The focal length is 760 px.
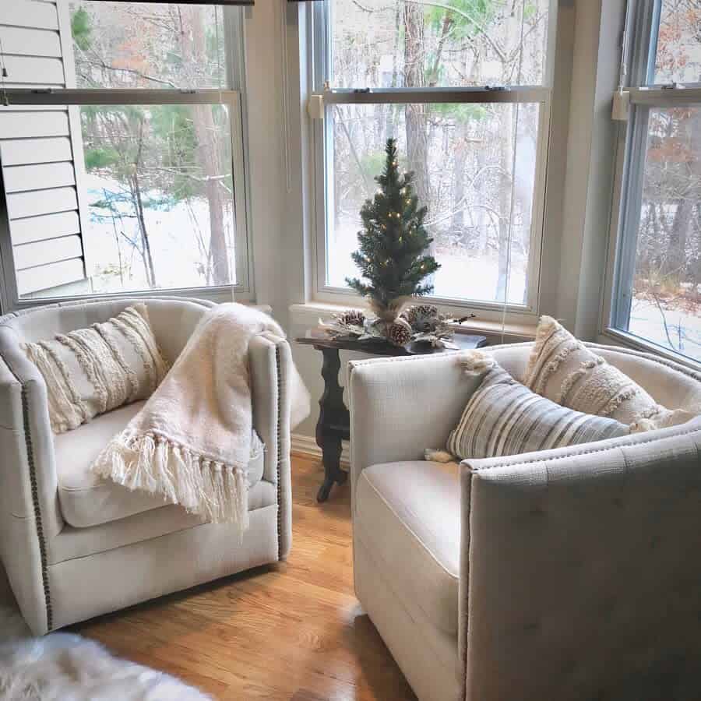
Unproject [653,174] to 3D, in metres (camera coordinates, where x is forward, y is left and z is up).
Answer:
(2.34, -0.94, 0.55)

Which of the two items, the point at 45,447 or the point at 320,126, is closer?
the point at 45,447

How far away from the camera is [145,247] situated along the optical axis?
309 centimetres

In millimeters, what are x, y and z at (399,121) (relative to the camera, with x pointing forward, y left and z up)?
(2824, -182, 857)

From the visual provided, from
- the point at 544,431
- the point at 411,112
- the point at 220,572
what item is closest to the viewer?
the point at 544,431

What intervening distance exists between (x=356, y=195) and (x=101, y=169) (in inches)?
39.4

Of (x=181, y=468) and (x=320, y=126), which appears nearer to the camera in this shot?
(x=181, y=468)

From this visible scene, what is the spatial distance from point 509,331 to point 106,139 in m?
1.70

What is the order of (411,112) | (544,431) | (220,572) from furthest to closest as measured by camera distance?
(411,112) → (220,572) → (544,431)

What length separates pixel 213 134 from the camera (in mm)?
3008

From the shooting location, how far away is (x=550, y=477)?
1399 mm

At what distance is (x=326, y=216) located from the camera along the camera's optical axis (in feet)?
10.1

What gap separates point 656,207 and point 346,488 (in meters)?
1.48

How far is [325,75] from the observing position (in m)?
2.93

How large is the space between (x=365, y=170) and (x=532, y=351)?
1.20 meters

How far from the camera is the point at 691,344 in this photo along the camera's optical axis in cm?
226

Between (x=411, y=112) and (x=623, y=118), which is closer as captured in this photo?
(x=623, y=118)

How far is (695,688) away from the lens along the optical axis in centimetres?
173

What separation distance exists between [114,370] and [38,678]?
0.91m

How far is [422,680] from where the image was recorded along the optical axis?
67.2 inches

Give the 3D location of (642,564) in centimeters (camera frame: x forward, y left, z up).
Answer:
(152, -59, -43)

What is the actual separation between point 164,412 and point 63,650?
677 mm

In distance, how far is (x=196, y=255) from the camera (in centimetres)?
314
